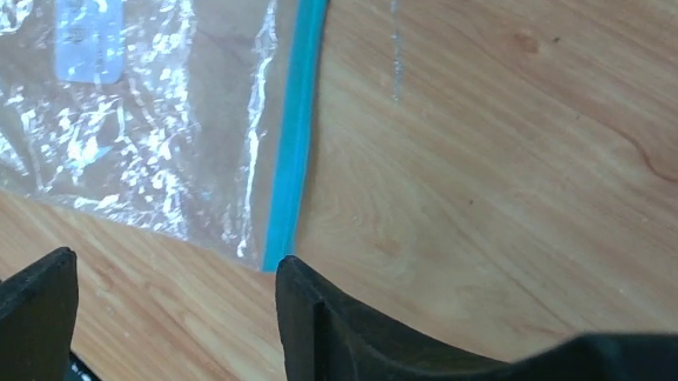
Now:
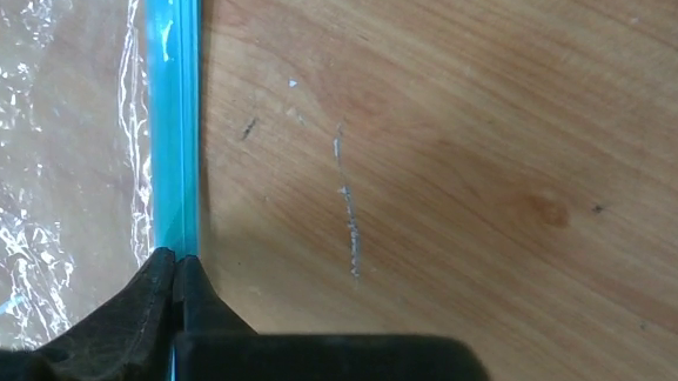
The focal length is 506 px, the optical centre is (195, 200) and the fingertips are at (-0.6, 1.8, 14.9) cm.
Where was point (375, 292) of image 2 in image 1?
[408, 111]
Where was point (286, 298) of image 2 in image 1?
[342, 123]
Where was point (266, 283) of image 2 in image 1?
[329, 113]
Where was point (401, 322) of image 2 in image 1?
[423, 133]
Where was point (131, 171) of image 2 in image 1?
[256, 38]
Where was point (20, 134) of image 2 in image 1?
[168, 24]
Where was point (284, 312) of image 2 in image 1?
[339, 134]
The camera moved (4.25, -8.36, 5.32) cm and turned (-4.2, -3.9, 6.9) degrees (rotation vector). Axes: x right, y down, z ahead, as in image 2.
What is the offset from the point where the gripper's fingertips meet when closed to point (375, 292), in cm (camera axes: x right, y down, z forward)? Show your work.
In image 1: (408, 111)
Lens distortion: small
With the camera's turn undone = (408, 111) rotated by (4.2, 3.9, -6.9) degrees = (439, 40)
Disparity in y = 40 - 292 = -252 px
Pixels from centre = 40 - 200 = -160 px
Depth = (focal length × move down - pixels from centre × move ahead) / disparity = (506 × (-8.36) - (-160) × 5.32) / (-252) = (-4230.16 - (-851.2)) / (-252) = -3378.96 / (-252) = 13.4 cm
Right of the camera = (x - centre x) × depth / focal length = (375 - 195) × 13.4 / 506 = 4.8 cm
Down from the camera = (y - centre y) × depth / focal length = (292 - 200) × 13.4 / 506 = 2.4 cm
Offset = (right, down, depth) - fingertips = (4.8, 2.4, 13.4) - (-0.6, 1.8, 14.9) = (5.4, 0.6, -1.5) cm
Between the fingers? no
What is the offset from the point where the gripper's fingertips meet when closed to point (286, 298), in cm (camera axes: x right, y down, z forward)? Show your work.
In image 1: (342, 123)
Lens distortion: small
With the camera's turn undone = (342, 123) rotated by (4.2, 3.9, -6.9) degrees = (370, 62)
Disparity in y = 62 - 298 = -236 px
Pixels from centre = 62 - 200 = -138 px
Depth = (focal length × move down - pixels from centre × move ahead) / disparity = (506 × (-8.36) - (-138) × 5.32) / (-236) = (-4230.16 - (-734.16)) / (-236) = -3496 / (-236) = 14.8 cm
Right of the camera = (x - centre x) × depth / focal length = (286 - 195) × 14.8 / 506 = 2.7 cm
Down from the camera = (y - centre y) × depth / focal length = (298 - 200) × 14.8 / 506 = 2.9 cm
Offset = (right, down, depth) - fingertips = (2.7, 2.9, 14.8) - (-0.6, 1.8, 14.9) = (3.3, 1.1, -0.1) cm
Between the fingers? maybe
